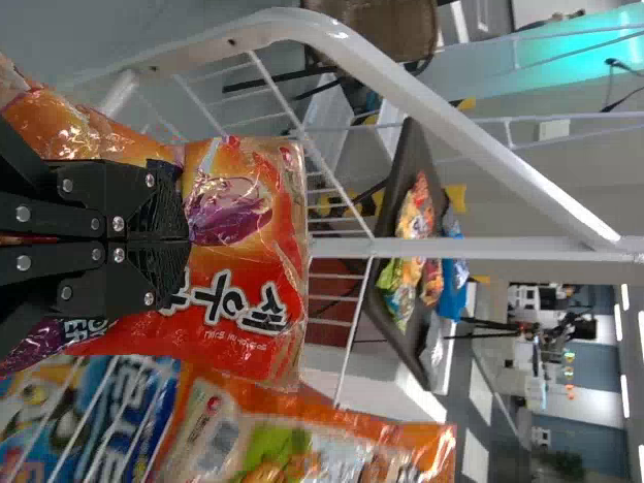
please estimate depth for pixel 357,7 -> 1.784 m
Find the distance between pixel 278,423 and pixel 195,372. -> 0.074 m
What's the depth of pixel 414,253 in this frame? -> 0.405 m
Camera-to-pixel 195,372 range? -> 0.308 m
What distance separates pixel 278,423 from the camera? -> 0.286 m
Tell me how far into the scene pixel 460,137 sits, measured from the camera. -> 0.268 m
